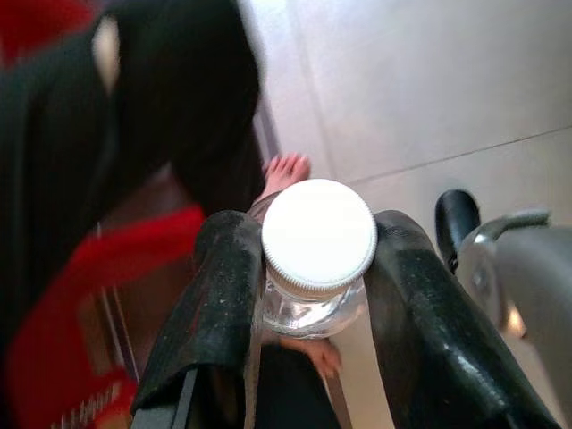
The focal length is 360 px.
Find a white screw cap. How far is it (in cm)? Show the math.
Location: (319, 233)
Edges: (262, 239), (376, 239)
Span in pixels = 376 − 262 = 114 px
Physical span ≈ 2.7 cm
Distance = focal length × physical span / span in pixels = 360 × 2.7 / 114 = 8.5 cm
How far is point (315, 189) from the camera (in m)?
0.091
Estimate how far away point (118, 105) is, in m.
0.211
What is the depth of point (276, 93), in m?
0.690
